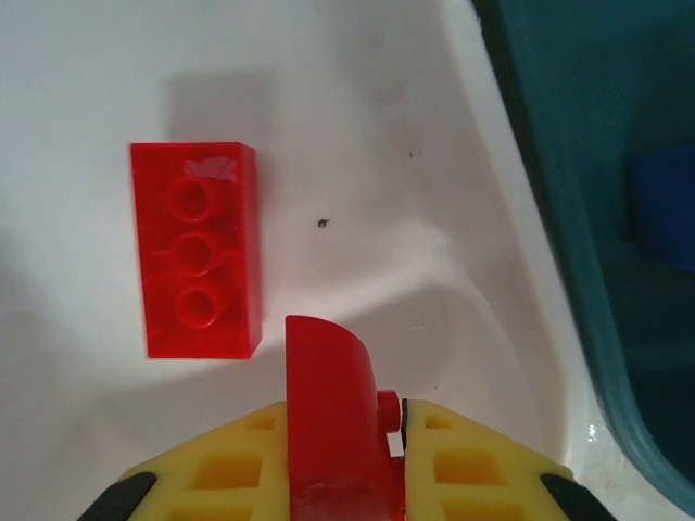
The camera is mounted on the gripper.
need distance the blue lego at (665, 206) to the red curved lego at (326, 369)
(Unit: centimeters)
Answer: 11.0 centimeters
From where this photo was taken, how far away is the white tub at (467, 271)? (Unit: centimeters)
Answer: 14.2 centimeters
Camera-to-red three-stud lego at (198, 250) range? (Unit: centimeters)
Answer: 12.4 centimeters
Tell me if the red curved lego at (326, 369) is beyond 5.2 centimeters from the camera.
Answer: Yes
